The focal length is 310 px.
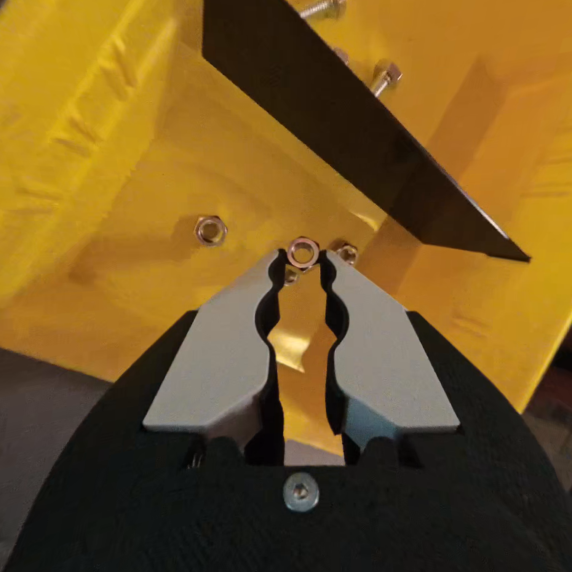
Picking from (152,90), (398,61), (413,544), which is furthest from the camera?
(398,61)

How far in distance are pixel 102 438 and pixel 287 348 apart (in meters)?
0.151

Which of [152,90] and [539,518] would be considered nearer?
[539,518]

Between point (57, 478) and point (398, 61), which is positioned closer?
point (57, 478)

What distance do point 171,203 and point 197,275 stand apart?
41mm

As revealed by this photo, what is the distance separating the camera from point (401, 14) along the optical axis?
185 mm

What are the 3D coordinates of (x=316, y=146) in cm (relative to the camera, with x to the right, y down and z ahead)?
(1.8, -8.1, 17.5)

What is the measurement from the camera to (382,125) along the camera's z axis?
123 millimetres

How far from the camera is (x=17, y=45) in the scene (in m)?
0.064

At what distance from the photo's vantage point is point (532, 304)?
0.149m

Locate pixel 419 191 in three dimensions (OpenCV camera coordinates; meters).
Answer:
(0.070, -0.050, 0.156)

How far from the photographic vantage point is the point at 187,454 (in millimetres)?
61

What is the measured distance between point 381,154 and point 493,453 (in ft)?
0.422

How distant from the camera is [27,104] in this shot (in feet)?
0.242

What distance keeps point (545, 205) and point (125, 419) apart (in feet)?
0.731

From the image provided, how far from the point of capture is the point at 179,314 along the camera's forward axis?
0.180m

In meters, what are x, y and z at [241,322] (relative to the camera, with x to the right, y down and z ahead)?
(-0.013, 0.011, 0.093)

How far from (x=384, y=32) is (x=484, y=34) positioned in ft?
0.232

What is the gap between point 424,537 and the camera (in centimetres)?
4.5

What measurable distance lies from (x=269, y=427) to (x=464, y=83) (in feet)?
0.862

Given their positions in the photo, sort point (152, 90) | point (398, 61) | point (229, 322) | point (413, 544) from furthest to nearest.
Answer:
1. point (398, 61)
2. point (152, 90)
3. point (229, 322)
4. point (413, 544)

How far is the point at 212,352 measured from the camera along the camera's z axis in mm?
83

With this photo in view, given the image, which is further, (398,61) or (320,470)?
(398,61)
